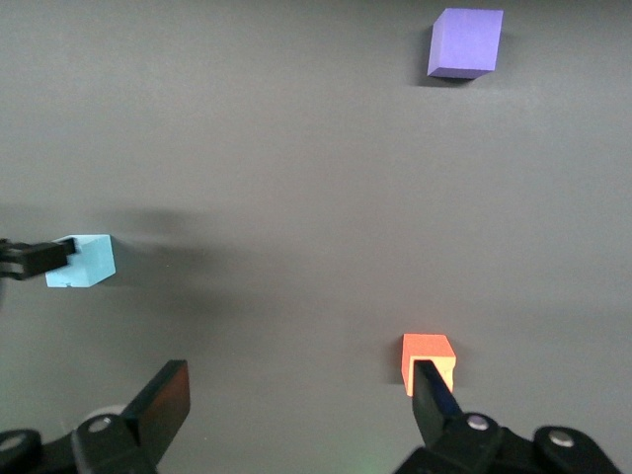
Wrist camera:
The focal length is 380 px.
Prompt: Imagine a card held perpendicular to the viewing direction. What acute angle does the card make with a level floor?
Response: 14 degrees

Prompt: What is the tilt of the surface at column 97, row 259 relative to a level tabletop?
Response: 86 degrees

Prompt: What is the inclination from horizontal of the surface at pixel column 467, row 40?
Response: 1 degree

